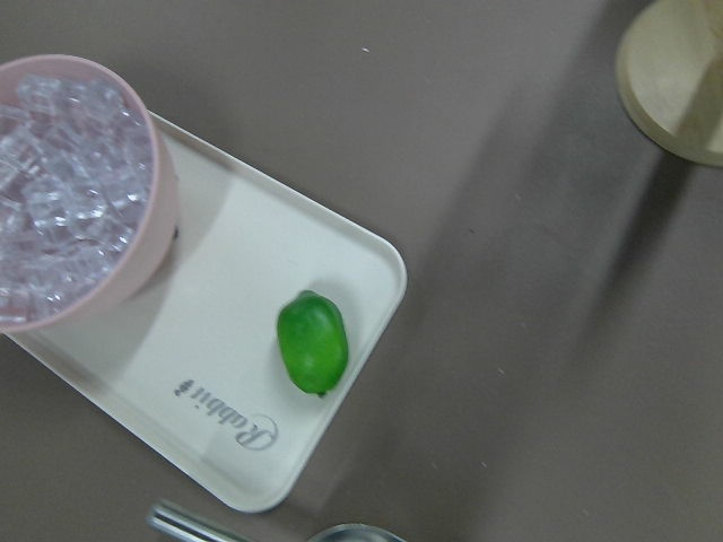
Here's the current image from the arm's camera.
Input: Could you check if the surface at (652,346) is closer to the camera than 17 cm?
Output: No.
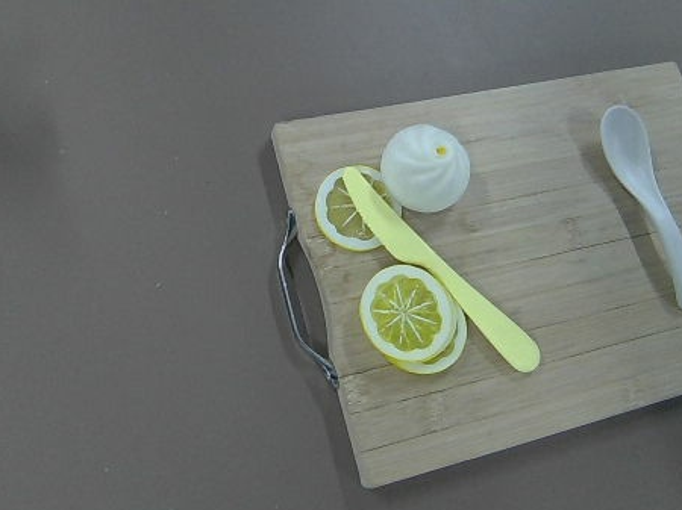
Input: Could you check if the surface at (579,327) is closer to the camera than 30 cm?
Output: No.
